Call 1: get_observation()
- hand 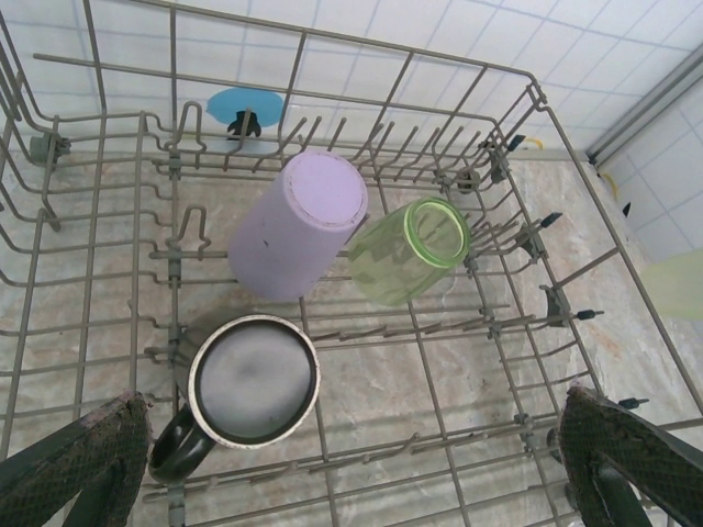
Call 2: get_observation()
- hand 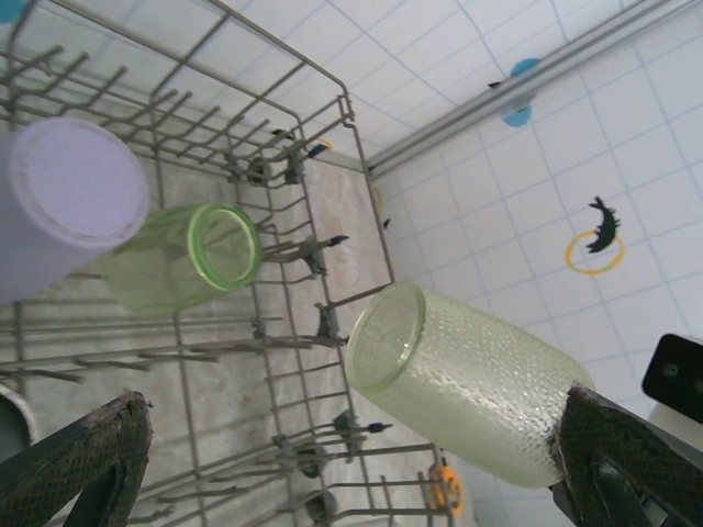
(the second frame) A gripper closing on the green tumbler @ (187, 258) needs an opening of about 7.1 centimeters.
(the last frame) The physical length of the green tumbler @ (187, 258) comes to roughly 11.8 centimeters.
